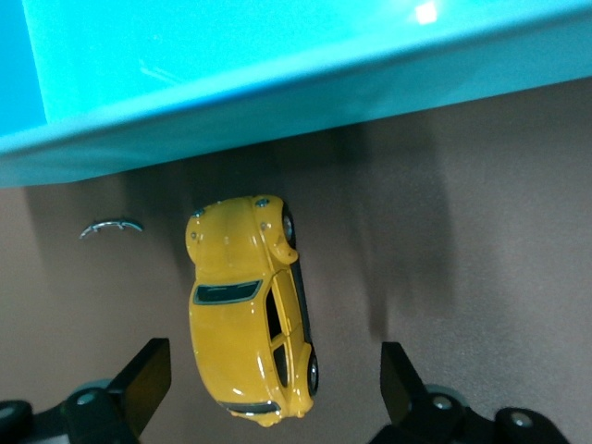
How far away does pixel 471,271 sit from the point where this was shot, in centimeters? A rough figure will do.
Around 15 cm
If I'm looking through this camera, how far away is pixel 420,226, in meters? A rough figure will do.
Around 0.16 m
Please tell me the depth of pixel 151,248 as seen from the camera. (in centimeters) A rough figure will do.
Around 20 cm
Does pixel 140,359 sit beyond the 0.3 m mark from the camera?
Nope
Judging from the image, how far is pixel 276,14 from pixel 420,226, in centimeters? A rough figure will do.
Around 12 cm
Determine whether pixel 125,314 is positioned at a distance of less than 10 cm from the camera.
Nope
